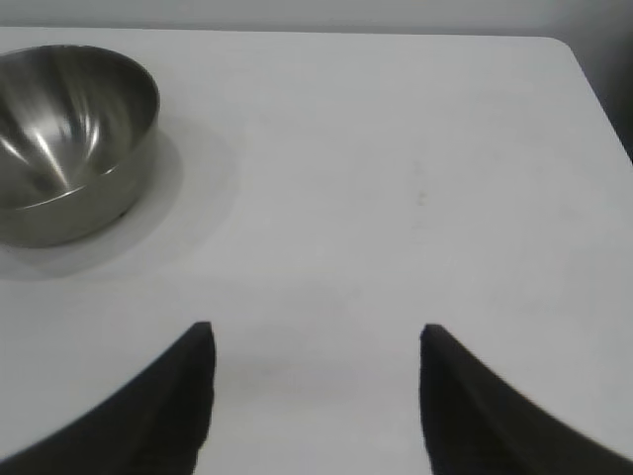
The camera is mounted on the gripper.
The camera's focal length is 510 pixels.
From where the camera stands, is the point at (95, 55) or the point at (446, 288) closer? Closer: the point at (446, 288)
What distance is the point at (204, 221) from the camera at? It's about 0.459 m away.
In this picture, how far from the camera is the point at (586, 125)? Roughly 0.538 m.
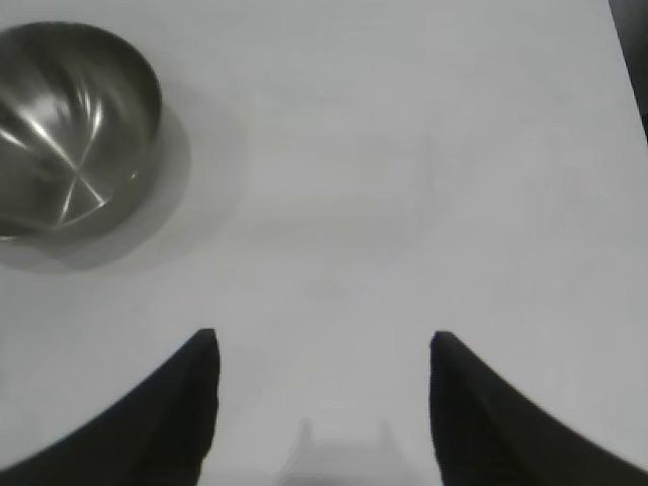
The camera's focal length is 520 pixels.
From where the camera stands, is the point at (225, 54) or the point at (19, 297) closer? Closer: the point at (19, 297)
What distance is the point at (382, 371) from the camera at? It's about 0.425 m away.
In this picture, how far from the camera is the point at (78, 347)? Roughly 0.438 m.
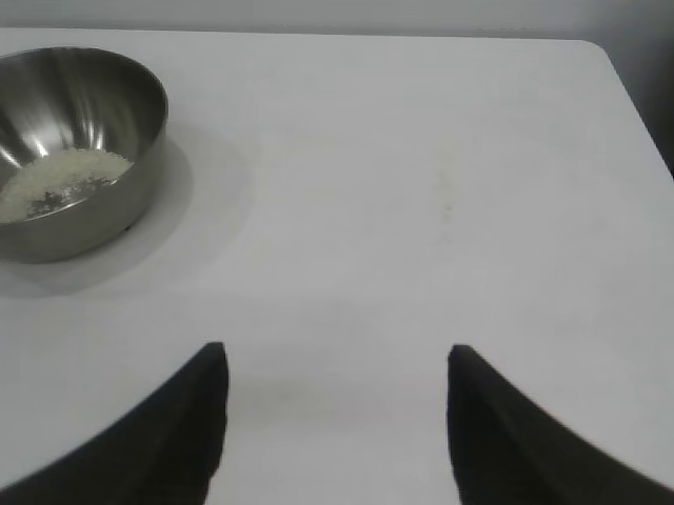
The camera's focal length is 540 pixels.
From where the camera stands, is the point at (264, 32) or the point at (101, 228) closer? Closer: the point at (101, 228)
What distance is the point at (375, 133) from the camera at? It's about 0.545 m away.
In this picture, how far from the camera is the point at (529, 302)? Roughly 0.408 m.
